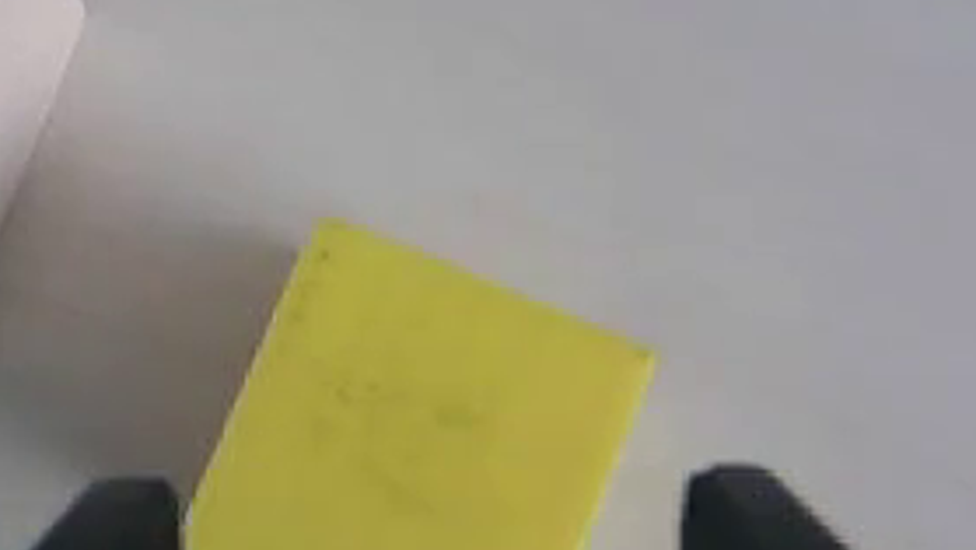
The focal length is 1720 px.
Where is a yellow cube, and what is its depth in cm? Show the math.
Location: (428, 425)
Edge pixels: (247, 387), (585, 531)
Apparent size = √((585 - 247)² + (531 - 387)²) = 367 px
Actual size ≈ 5.8 cm
Distance = focal length · actual size / apparent size = 1720 · 5.8 / 367 = 27.2 cm
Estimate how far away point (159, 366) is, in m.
0.340
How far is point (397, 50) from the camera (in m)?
0.350
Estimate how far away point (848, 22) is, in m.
0.346
